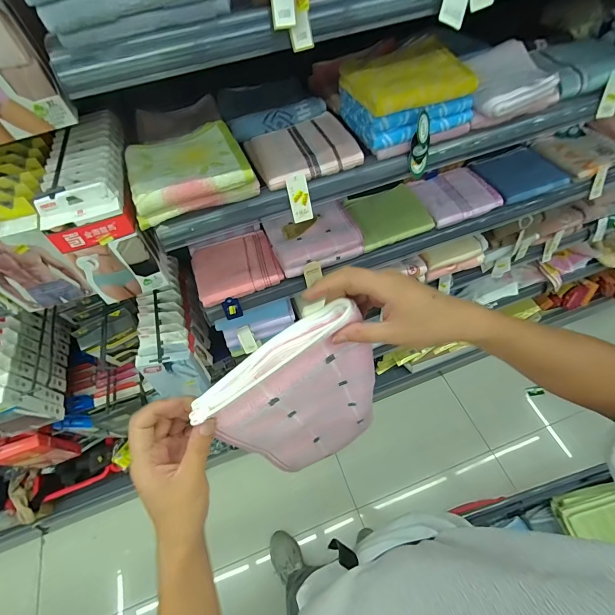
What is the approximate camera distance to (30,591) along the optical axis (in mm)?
1371

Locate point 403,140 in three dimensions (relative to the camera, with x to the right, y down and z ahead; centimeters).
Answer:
(17.0, -29.6, 60.0)

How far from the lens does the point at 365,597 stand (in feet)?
1.207

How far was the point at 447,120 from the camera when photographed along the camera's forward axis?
0.600 metres

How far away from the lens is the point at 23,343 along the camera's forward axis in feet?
2.785

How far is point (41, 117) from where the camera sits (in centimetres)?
40.9

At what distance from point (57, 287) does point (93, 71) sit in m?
0.410

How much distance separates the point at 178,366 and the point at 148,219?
0.380 metres

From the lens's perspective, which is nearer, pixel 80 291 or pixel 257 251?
pixel 80 291

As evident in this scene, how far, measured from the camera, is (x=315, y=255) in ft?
2.481

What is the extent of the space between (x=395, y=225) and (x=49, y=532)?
1.894 meters

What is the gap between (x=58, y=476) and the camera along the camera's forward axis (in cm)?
132.3

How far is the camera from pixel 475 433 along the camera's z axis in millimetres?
1546

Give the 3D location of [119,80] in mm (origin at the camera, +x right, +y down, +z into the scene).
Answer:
(-215, -259, 388)

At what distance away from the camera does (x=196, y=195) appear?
0.537 metres

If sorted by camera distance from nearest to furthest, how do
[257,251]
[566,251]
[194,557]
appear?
[194,557]
[257,251]
[566,251]

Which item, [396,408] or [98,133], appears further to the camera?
[396,408]

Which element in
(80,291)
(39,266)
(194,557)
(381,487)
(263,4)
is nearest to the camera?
(194,557)

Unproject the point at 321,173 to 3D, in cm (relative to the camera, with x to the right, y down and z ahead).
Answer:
(2.4, -23.5, 59.4)

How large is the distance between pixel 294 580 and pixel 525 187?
1.181 meters

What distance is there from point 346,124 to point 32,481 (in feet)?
5.498

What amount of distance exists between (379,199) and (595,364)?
2.132 ft

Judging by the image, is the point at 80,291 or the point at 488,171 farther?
the point at 488,171
